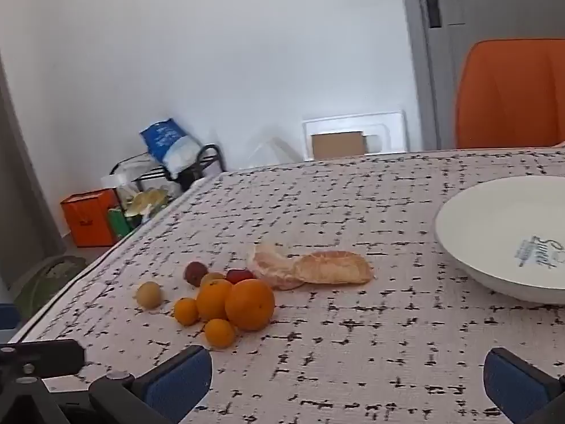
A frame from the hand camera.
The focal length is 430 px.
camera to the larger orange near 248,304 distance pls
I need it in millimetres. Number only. 334
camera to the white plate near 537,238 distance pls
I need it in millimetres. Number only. 383
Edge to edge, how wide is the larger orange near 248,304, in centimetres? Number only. 4.0
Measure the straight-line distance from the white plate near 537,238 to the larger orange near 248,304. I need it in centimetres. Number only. 27.3
